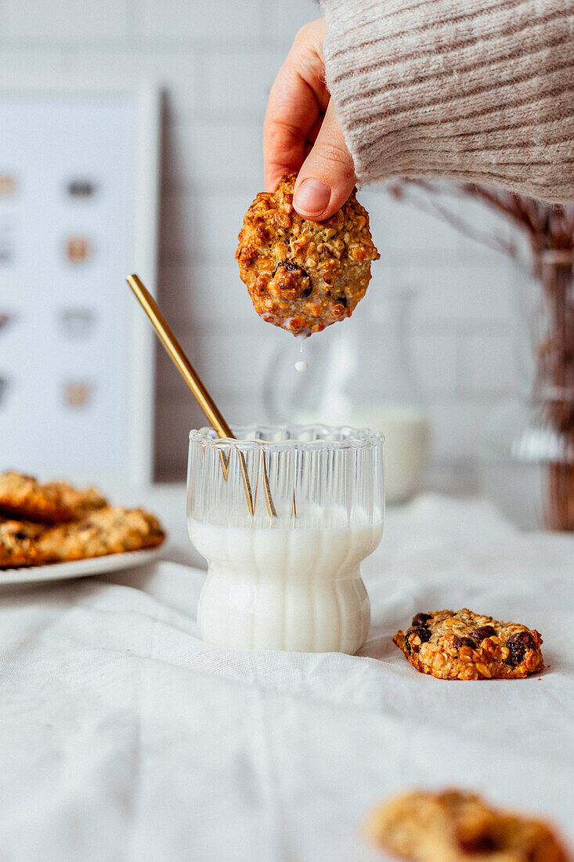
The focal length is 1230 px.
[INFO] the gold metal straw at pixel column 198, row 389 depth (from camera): 51.8 centimeters.
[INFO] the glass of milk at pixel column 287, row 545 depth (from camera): 48.1 centimeters.
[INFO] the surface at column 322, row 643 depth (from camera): 48.7 centimeters.
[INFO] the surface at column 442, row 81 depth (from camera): 46.8 centimeters.
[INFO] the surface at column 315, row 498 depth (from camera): 49.4 centimeters.
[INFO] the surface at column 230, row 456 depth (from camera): 49.4 centimeters.
